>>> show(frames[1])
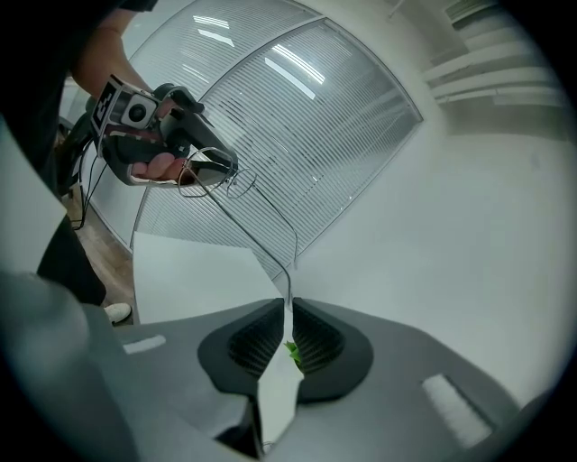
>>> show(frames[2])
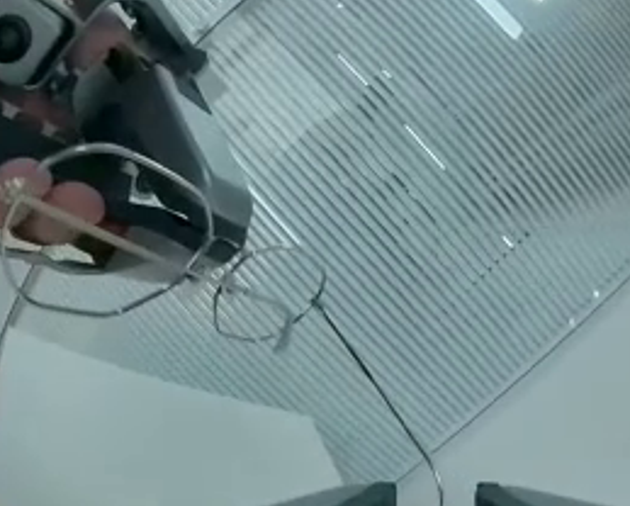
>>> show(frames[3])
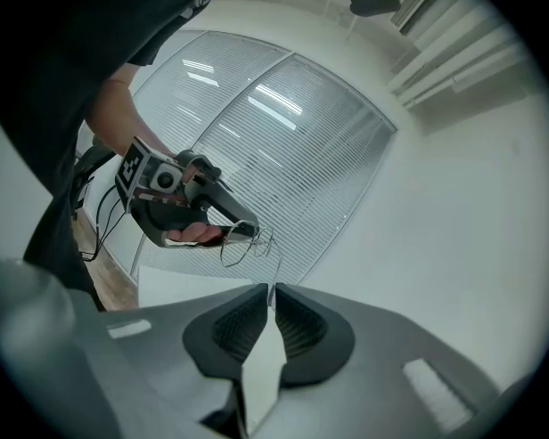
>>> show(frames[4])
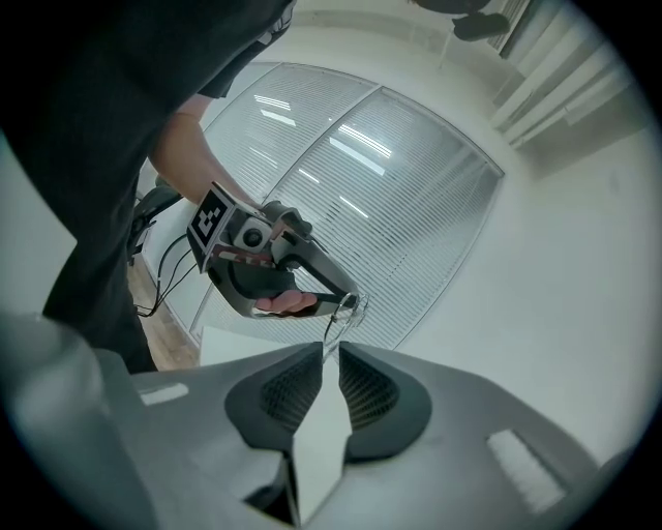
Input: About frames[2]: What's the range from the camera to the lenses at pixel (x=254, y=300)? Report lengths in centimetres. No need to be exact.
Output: 82
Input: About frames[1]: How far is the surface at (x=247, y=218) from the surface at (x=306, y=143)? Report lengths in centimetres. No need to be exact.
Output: 54
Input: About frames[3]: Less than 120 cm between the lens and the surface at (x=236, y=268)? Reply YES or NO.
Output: YES
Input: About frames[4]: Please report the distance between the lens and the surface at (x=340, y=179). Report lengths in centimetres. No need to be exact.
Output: 82
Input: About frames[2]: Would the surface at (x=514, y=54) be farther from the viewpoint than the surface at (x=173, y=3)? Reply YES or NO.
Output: NO
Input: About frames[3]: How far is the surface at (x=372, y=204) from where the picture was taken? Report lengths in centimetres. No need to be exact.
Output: 70
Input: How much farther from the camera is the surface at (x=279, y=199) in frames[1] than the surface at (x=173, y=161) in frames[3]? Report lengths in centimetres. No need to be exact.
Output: 65
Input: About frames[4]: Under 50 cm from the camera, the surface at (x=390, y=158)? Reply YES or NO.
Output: NO
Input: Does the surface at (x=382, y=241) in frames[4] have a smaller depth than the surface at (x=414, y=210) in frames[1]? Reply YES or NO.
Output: NO
